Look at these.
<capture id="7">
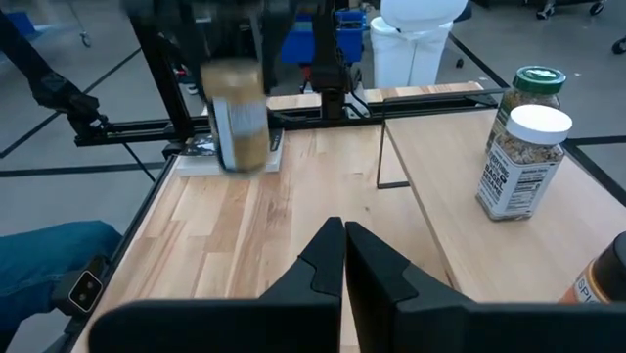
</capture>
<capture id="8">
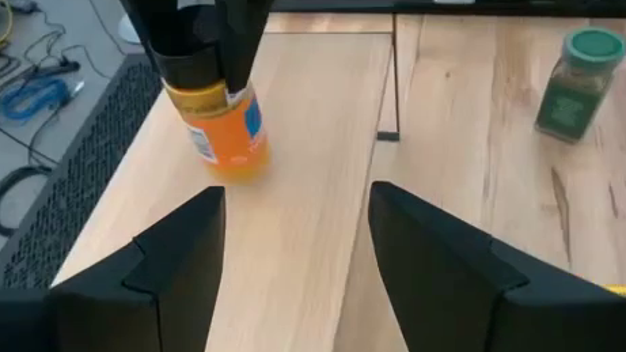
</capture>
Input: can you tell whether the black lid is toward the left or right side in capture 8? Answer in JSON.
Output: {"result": "left"}
